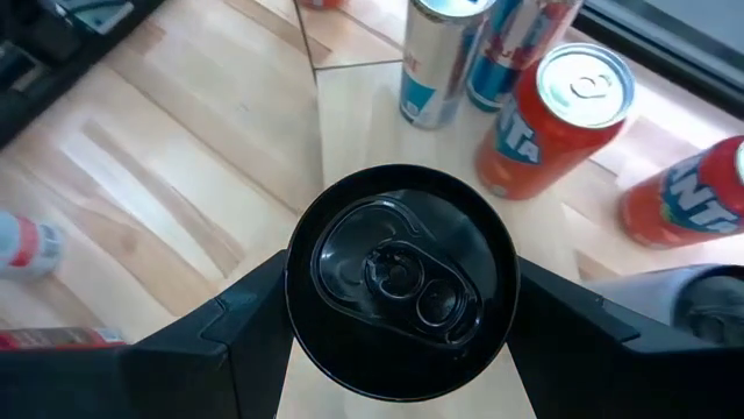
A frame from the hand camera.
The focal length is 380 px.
**From what you can see on screen, is the orange can located at column 562, row 116 up or down from the blue can located at column 528, row 21?**
down

**With the black can located at column 403, row 275 as the goal, is the required motion of the orange can located at column 562, row 116 to the left or to the right in the image?**
left

**In this wrist-camera shot, is the black can located at column 403, row 275 to the right or the left of the blue can located at column 528, row 21?**
left

**Is the blue can located at column 528, row 21 located up or down from the black can located at column 403, row 275, as seen in the picture?**
up

**which direction in depth does the orange can located at column 562, row 116 travel to get to the black can located at column 403, row 275: farther from the camera or closer to it?**
closer

**Does the orange can located at column 562, row 116 have a width below 3 cm?**
no

**Does moving the blue can located at column 528, row 21 to where the black can located at column 403, row 275 is mean moving it farther from the camera or closer to the camera?**
closer

